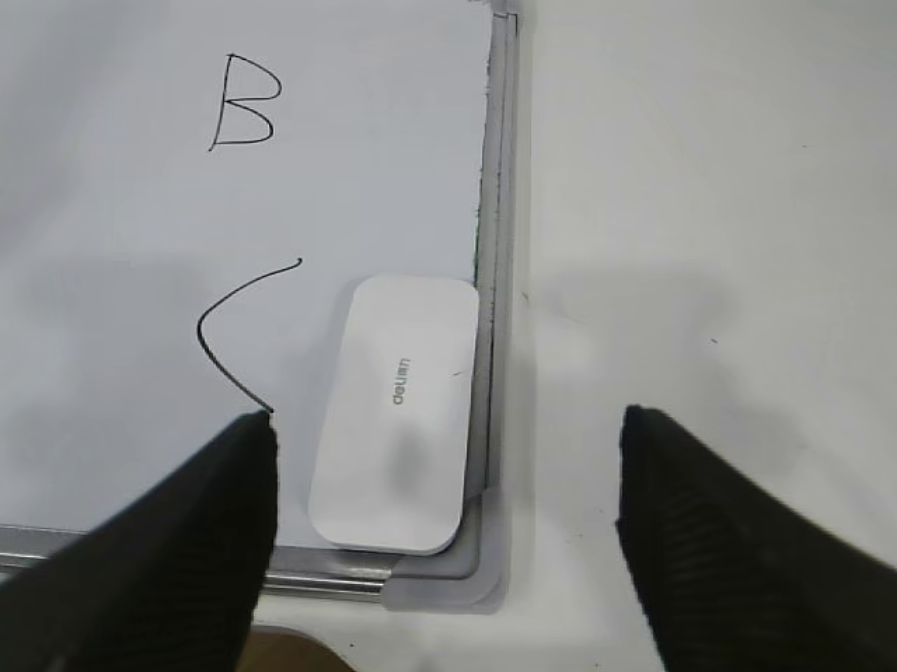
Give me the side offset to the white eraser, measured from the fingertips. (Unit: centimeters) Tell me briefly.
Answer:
1.7cm left to line up with the white eraser.
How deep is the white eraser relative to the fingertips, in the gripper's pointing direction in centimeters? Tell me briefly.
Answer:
Around 14.2cm forward.
